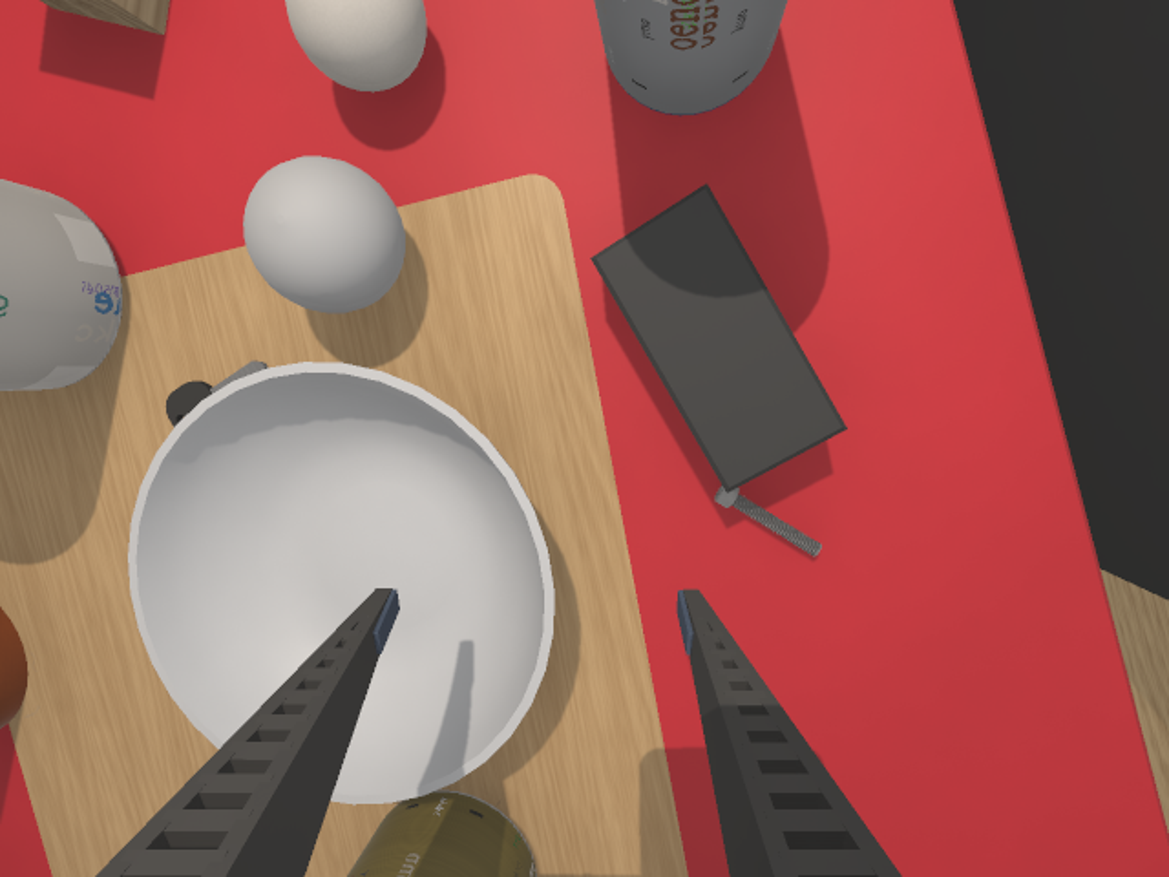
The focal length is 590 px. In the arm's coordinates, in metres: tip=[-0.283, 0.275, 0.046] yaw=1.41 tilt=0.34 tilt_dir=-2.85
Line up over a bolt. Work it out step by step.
Bolt: at (768, 519)
Spot straight below the gripper: (574, 536)
Gap right in the image ≈ 0.065 m
Gap up in the image ≈ 0.011 m
Image right, in the arm's axes = (cos(yaw), sin(yaw)) = (cos(1.41), sin(1.41)) = (0.160, 0.987)
Image up, in the arm's axes = (-sin(yaw), cos(yaw)) = (-0.987, 0.160)
Move = gap right × image right + gap up × image up = 0.065 × (0.160, 0.987) + 0.011 × (-0.987, 0.160) = (0.000, 0.066) m
Target = tip + move = (-0.283, 0.275) + (0.000, 0.066) = (-0.283, 0.341) m
Length of the move = √(0.000² + 0.066²) = 0.066 m
Already lined up (within 0.02 m)? 0.066 ≥ 0.02, so no
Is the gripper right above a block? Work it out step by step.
Block: at (718, 340)
Spot straight below the gripper: (574, 536)
Gap right in the image ≈ 0.046 m
Gap up in the image ≈ 0.067 m
Image right, in the arm's axes = (cos(yaw), sin(yaw)) = (cos(1.41), sin(1.41)) = (0.160, 0.987)
Image up, in the arm's axes = (-sin(yaw), cos(yaw)) = (-0.987, 0.160)
Move = gap right × image right + gap up × image up = 0.046 × (0.160, 0.987) + 0.067 × (-0.987, 0.160) = (-0.059, 0.056) m
Target = tip + move = (-0.283, 0.275) + (-0.059, 0.056) = (-0.342, 0.331) m
Length of the move = √((-0.059)² + 0.056²) = 0.081 m
Lined up (within 0.02 m)? 0.081 ≥ 0.02, so no
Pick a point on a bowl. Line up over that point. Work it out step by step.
Bowl: at (315, 539)
Spot straight below the gripper: (574, 536)
Gap right in the image ≈ -0.097 m
Gap up in the image ≈ -0.005 m
Image right, in the arm's axes = (cos(yaw), sin(yaw)) = (cos(1.41), sin(1.41)) = (0.160, 0.987)
Image up, in the arm's axes = (-sin(yaw), cos(yaw)) = (-0.987, 0.160)
Move = gap right × image right + gap up × image up = -0.097 × (0.160, 0.987) + (-0.005) × (-0.987, 0.160) = (-0.011, -0.097) m
Target = tip + move = (-0.283, 0.275) + (-0.011, -0.097) = (-0.294, 0.178) m
Length of the move = √((-0.011)² + (-0.097)²) = 0.098 m
Already lined up (within 0.02 m)? 0.098 ≥ 0.02, so no
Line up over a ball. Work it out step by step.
Ball: at (324, 234)
Spot straight below the gripper: (574, 536)
Gap right in the image ≈ -0.064 m
Gap up in the image ≈ 0.095 m
Image right, in the arm's axes = (cos(yaw), sin(yaw)) = (cos(1.41), sin(1.41)) = (0.160, 0.987)
Image up, in the arm's axes = (-sin(yaw), cos(yaw)) = (-0.987, 0.160)
Move = gap right × image right + gap up × image up = -0.064 × (0.160, 0.987) + 0.095 × (-0.987, 0.160) = (-0.104, -0.048) m
Target = tip + move = (-0.283, 0.275) + (-0.104, -0.048) = (-0.387, 0.227) m
Length of the move = √((-0.104)² + (-0.048)²) = 0.115 m
Already lined up (within 0.02 m)? 0.115 ≥ 0.02, so no
